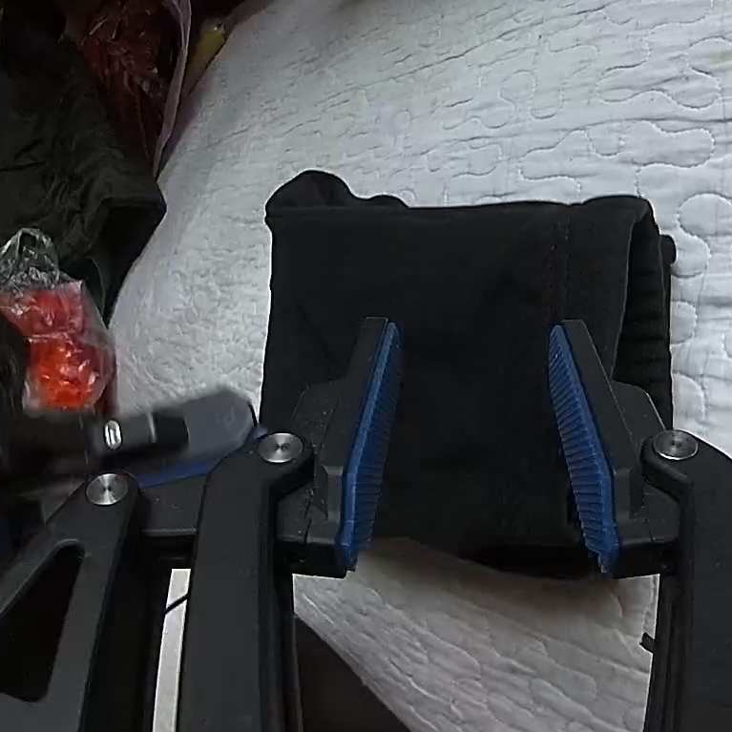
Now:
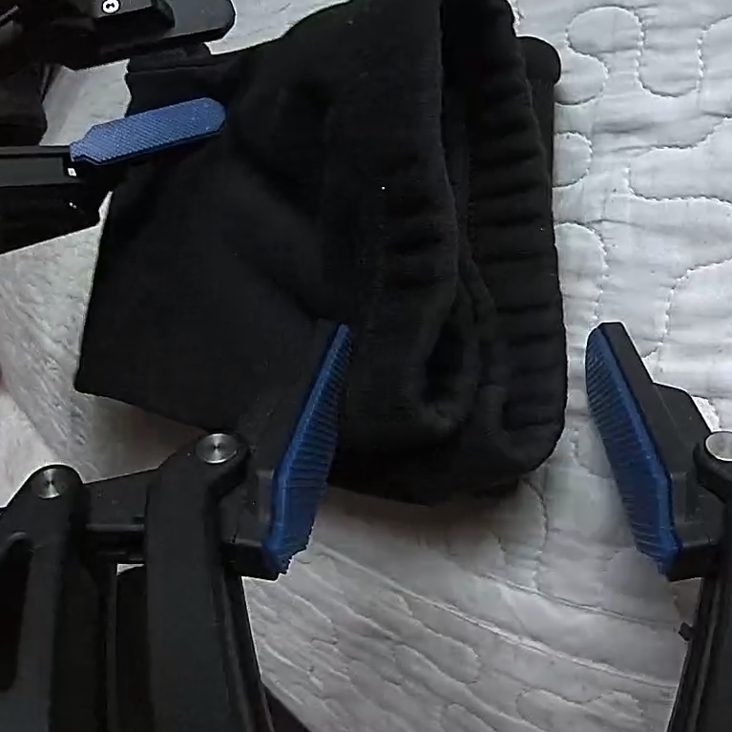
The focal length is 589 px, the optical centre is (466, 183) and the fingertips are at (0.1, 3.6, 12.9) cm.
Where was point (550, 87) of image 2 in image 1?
[670, 269]
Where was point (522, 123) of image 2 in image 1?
[657, 314]
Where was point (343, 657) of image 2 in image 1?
[484, 690]
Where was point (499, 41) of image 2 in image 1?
[648, 255]
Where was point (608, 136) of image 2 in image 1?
[710, 308]
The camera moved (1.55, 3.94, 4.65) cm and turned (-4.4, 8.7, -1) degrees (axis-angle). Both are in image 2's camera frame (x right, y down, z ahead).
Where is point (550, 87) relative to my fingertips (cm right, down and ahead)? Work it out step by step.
Match in image 1: (670, 269)
Lens distortion: small
Corrected for the turn = (670, 269) rotated by (4.4, -8.7, 1) degrees = (572, 223)
Disparity in y = 223 - 87 = 136 px
Pixels from centre = 223 - 183 = 40 px
Depth = (focal length * move down - pixels from centre * move ahead) / disparity = (589 * 3.94 - 40 * 4.65) / 136 = (2320.66 - 186) / 136 = 2134.66 / 136 = 15.7 cm
Right of the camera = (x - centre x) * depth / focal length = (550 - 466) * 15.7 / 589 = 2.2 cm
Down from the camera = (y - centre y) * depth / focal length = (87 - 183) * 15.7 / 589 = -2.6 cm
Offset = (right, down, depth) - fingertips = (2.2, -2.6, 15.7) - (0.1, 3.6, 12.9) = (2.1, -6.2, 2.8) cm
Between the fingers? no
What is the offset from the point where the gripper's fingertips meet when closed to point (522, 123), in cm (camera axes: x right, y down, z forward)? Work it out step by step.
Match in image 1: (657, 314)
Lens distortion: small
Corrected for the turn = (657, 314) rotated by (4.4, -8.7, 1) degrees = (558, 266)
Disparity in y = 266 - 123 = 143 px
Pixels from centre = 266 - 183 = 83 px
Depth = (focal length * move down - pixels from centre * move ahead) / disparity = (589 * 3.94 - 83 * 4.65) / 143 = (2320.66 - 385.95) / 143 = 1934.71 / 143 = 13.5 cm
Right of the camera = (x - centre x) * depth / focal length = (522 - 466) * 13.5 / 589 = 1.3 cm
Down from the camera = (y - centre y) * depth / focal length = (123 - 183) * 13.5 / 589 = -1.4 cm
Offset = (right, down, depth) - fingertips = (1.3, -1.4, 13.5) - (0.1, 3.6, 12.9) = (1.2, -5.0, 0.6) cm
Between the fingers? no
